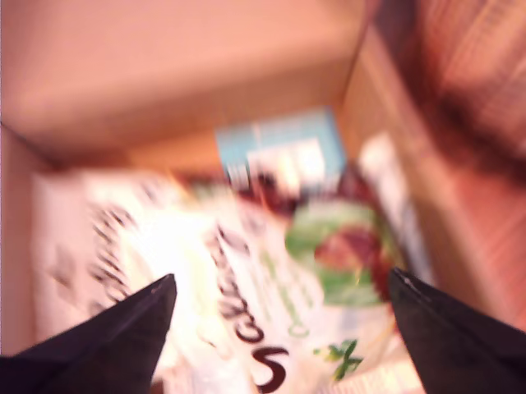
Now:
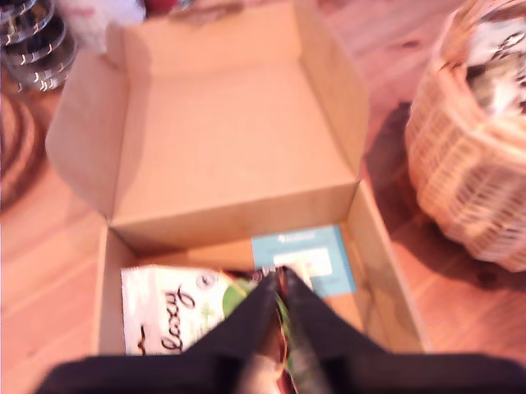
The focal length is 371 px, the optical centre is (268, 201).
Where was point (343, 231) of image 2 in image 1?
[339, 115]
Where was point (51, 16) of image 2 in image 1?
out of view
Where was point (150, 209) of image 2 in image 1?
[52, 90]
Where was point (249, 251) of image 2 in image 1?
[213, 150]
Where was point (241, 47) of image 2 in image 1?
out of view
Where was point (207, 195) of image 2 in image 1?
[136, 64]
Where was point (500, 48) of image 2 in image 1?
out of view
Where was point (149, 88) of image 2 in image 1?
out of view
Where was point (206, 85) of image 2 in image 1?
out of view
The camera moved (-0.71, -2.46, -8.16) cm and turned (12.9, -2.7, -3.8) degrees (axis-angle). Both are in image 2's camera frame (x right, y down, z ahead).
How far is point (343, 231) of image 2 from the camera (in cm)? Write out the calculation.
In image 1: (339, 115)
Lens distortion: small
Without the rotation = (339, 115) rotated by (-12.9, 2.7, 3.8) degrees = (358, 205)
Disparity in y = 205 - 231 = -26 px
Pixels from centre = 205 - 201 = 4 px
Depth = (focal length * move down - pixels from centre * move ahead) / disparity = (371 * (-2.46) - 4 * (-8.16)) / (-26) = (-912.66 - (-32.64)) / (-26) = -880.02 / (-26) = 33.8 cm
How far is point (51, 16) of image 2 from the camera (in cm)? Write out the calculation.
In image 1: out of view, so can't triangulate
Estimated depth ~ 40.8 cm
